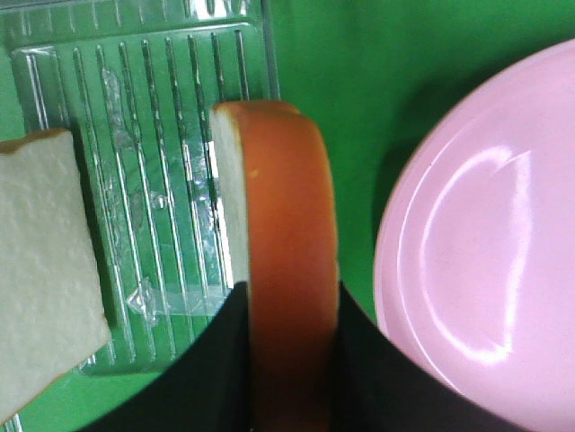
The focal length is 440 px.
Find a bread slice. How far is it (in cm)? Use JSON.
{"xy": [52, 321], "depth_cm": 18.9}
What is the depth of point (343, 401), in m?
0.084
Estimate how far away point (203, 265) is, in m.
0.229
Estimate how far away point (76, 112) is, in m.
0.217
